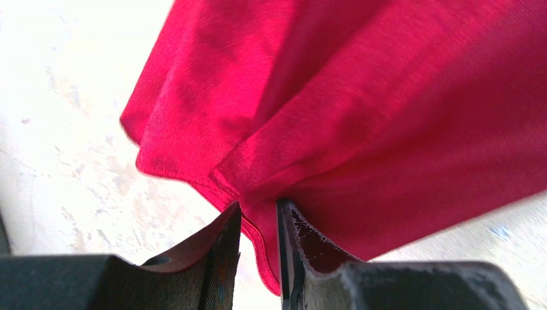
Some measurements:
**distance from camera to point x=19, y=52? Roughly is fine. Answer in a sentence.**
From the viewpoint of this photo, point x=19, y=52 is 18 cm away.

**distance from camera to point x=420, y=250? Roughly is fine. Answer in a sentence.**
From the viewpoint of this photo, point x=420, y=250 is 14 cm away.

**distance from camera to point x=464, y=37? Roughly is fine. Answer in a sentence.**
From the viewpoint of this photo, point x=464, y=37 is 9 cm away.

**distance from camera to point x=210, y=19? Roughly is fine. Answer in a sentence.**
From the viewpoint of this photo, point x=210, y=19 is 12 cm away.

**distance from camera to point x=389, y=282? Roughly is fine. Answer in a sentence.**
From the viewpoint of this photo, point x=389, y=282 is 3 cm away.

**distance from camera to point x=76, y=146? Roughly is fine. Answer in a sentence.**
From the viewpoint of this photo, point x=76, y=146 is 20 cm away.

